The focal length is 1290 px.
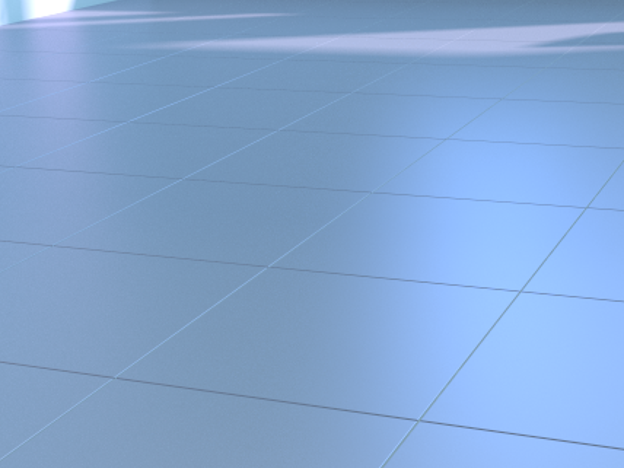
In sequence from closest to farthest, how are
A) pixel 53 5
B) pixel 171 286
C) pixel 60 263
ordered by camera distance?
pixel 171 286 → pixel 60 263 → pixel 53 5

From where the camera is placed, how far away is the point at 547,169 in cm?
220

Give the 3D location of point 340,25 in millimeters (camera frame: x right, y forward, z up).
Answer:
(88, 3970, 646)

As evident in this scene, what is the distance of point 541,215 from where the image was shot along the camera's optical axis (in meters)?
1.95

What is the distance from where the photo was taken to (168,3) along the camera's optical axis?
470cm

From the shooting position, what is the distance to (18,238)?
6.44 feet

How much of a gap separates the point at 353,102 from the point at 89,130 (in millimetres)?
573

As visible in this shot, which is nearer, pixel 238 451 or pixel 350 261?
pixel 238 451

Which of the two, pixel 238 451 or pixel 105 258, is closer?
pixel 238 451

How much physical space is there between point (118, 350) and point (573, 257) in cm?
63

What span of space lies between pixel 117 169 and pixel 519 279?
3.02 feet

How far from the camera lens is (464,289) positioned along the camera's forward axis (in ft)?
5.42

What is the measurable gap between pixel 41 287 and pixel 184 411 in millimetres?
468

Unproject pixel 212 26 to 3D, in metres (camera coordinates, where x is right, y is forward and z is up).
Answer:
(-0.32, 4.06, 0.65)

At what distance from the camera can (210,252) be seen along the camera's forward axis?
72.8 inches

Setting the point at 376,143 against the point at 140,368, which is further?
the point at 376,143

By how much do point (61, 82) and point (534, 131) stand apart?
4.28 feet

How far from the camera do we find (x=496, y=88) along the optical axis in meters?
2.90

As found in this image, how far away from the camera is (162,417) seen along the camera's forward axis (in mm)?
1337

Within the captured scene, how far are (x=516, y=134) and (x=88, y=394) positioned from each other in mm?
1281

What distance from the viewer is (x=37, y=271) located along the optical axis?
1.81 meters

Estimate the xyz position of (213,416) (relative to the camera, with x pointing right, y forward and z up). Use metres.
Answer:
(-0.10, 1.33, -0.18)

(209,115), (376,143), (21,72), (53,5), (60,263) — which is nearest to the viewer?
(60,263)
